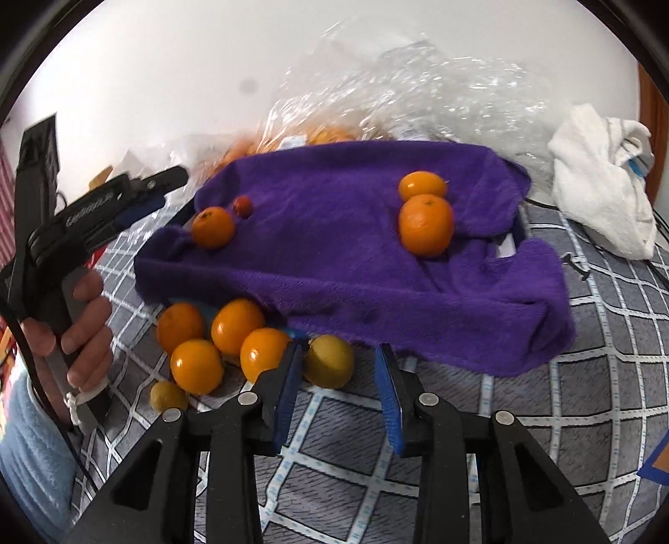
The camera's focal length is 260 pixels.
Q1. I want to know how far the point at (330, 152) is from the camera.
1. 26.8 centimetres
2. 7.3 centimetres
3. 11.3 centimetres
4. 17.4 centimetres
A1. 1. 26.8 centimetres

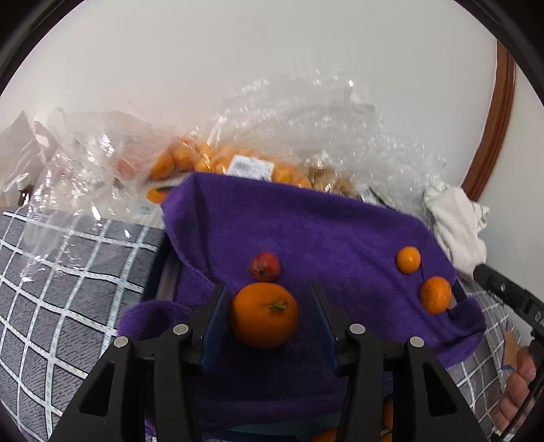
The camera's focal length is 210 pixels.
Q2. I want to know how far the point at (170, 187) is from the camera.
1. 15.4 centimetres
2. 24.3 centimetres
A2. 2. 24.3 centimetres

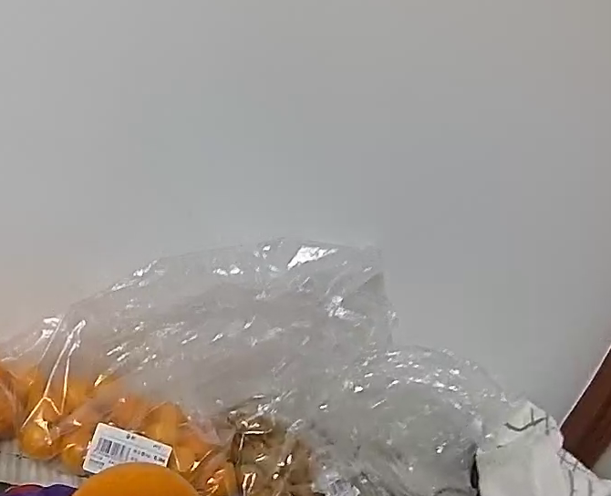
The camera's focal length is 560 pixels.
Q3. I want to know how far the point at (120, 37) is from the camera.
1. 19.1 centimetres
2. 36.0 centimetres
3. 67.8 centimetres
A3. 2. 36.0 centimetres

